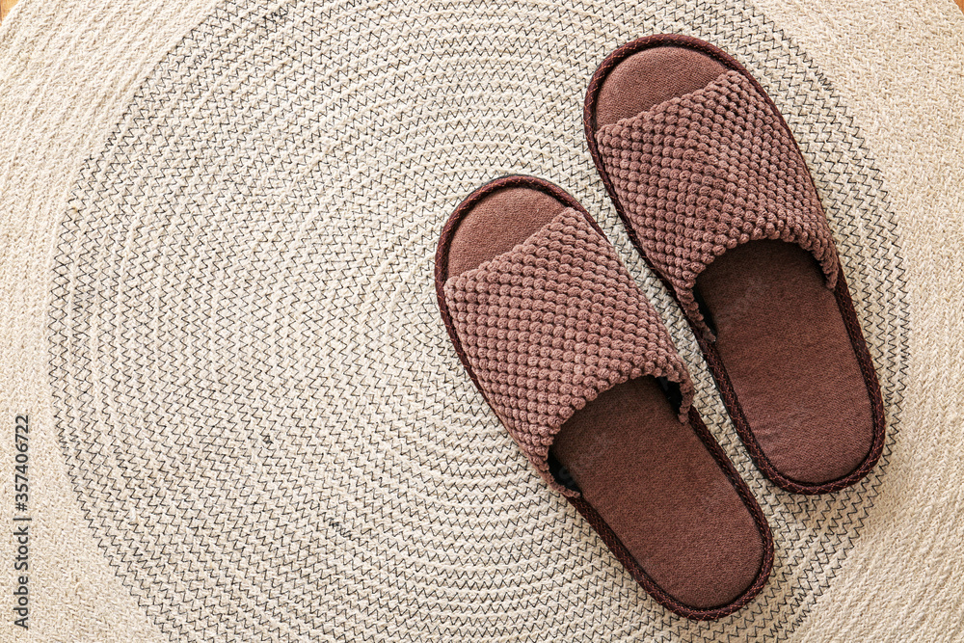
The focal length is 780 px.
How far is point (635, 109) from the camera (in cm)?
44.2
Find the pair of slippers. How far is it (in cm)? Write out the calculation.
Position in the image: (619, 344)
Opposite edges: (624, 45), (715, 614)
Size in the image = √((715 − 624)² + (614 − 45)²) = 576 px
True size ≈ 32.4 cm
Distance = focal length × true size ÷ size in the image = 780 × 32.4 ÷ 576 = 43.9 cm
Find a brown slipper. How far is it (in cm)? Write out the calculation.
Position in the image: (738, 252)
Opposite edges: (638, 40), (850, 483)
Size in the image = √((850 − 638)² + (483 − 40)²) = 491 px
True size ≈ 27.6 cm
Distance = focal length × true size ÷ size in the image = 780 × 27.6 ÷ 491 = 43.8 cm
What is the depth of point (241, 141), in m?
0.472
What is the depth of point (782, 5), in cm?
47.1
